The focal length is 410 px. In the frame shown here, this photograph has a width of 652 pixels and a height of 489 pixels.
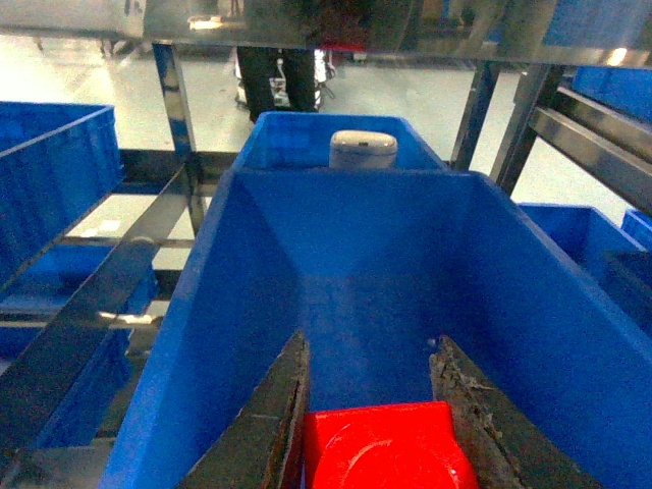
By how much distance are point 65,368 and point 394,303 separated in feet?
1.362

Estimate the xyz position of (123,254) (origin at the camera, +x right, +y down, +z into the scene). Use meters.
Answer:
(-0.316, 0.000, 0.625)

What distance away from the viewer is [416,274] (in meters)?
0.634

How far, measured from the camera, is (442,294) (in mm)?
598

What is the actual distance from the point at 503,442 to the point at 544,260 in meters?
0.388

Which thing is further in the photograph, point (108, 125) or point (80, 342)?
point (108, 125)

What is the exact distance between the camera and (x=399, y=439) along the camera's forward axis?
0.073 metres

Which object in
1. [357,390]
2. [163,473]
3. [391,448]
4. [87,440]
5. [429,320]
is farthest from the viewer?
[87,440]

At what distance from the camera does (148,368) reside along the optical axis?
0.847 feet

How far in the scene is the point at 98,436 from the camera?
828 mm

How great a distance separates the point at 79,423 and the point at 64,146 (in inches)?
19.58

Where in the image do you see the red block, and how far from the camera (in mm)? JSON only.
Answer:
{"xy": [383, 448], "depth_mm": 71}

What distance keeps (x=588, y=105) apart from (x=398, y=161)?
1.191ft

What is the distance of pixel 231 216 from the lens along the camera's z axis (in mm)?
484

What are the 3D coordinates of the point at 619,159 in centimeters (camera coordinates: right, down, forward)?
(44.8, -14.8, 63.3)

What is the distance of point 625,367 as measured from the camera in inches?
11.96

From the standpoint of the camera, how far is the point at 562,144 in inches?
30.42

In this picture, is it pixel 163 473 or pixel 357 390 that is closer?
pixel 163 473
